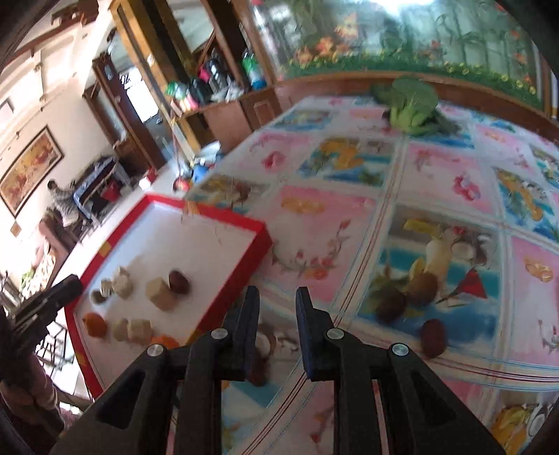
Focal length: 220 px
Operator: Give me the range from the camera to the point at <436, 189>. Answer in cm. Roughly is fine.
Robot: 19 centimeters.
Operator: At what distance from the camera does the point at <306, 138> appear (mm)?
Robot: 358 millimeters.
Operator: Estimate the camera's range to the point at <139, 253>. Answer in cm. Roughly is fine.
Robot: 26 centimeters.
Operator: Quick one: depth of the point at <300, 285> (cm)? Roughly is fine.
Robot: 18 centimeters.
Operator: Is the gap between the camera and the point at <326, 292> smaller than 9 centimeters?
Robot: No.
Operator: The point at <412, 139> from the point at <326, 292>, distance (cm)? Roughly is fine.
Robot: 29 centimeters.
